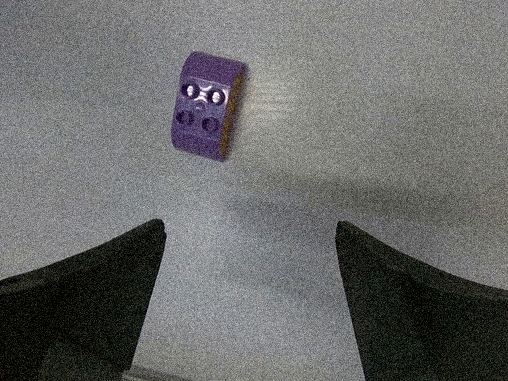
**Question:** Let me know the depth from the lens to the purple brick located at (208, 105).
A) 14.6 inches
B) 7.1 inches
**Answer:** B

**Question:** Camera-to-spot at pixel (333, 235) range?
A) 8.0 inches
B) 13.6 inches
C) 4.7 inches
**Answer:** A

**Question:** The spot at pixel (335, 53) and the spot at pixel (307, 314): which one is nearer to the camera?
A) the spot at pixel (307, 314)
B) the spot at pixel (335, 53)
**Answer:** B

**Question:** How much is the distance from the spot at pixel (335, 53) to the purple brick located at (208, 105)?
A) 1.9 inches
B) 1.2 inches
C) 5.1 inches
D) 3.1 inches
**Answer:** D

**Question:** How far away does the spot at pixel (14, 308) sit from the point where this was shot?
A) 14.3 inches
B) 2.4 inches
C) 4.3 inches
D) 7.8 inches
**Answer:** B

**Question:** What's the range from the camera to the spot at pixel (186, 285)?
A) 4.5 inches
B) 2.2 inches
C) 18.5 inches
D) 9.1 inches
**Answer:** D

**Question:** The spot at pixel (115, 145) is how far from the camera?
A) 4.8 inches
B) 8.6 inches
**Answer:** B

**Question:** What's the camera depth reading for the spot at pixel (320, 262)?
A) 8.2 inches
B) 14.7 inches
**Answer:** A

